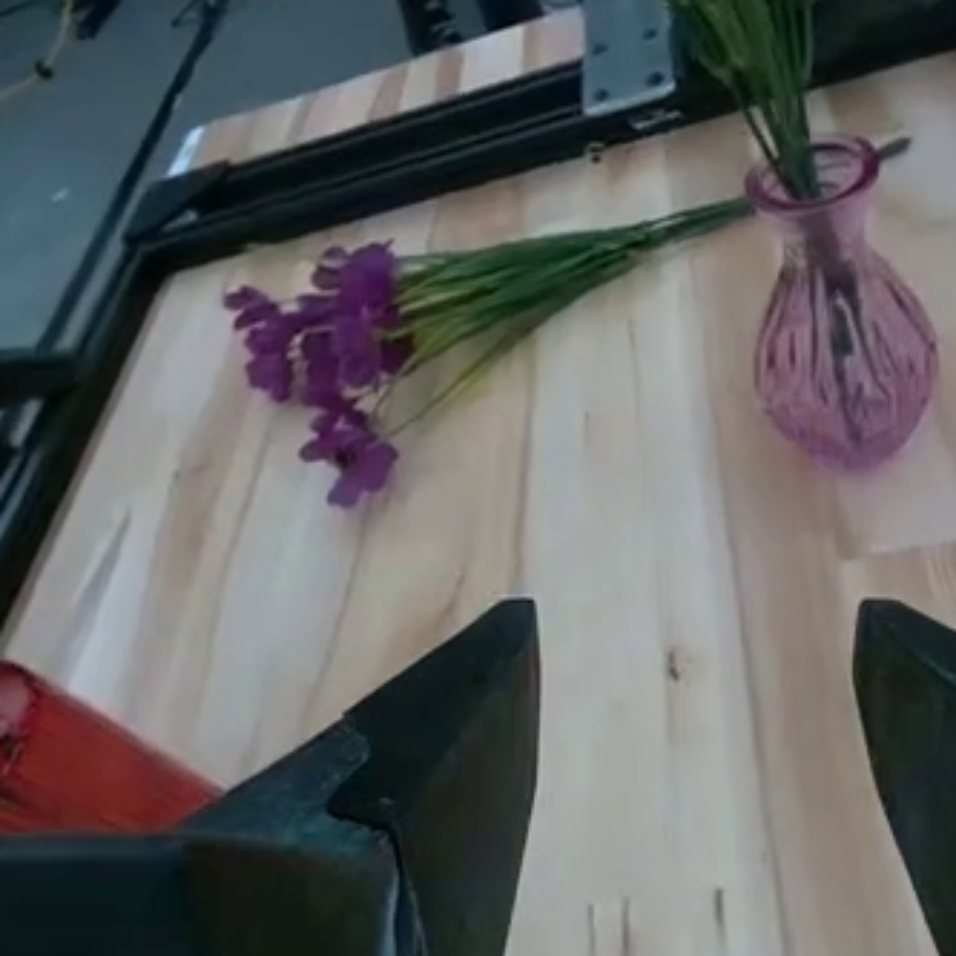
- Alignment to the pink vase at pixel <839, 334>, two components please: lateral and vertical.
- right 0.059 m; up 0.002 m
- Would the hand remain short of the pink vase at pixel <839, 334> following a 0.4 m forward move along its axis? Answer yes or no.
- no
